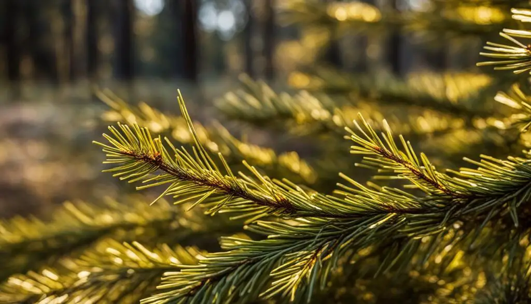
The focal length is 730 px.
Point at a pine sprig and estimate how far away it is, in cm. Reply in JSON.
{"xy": [208, 177], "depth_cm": 39.6}
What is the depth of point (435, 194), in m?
0.398
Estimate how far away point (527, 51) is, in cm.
38.0
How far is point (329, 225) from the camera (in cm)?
39.8
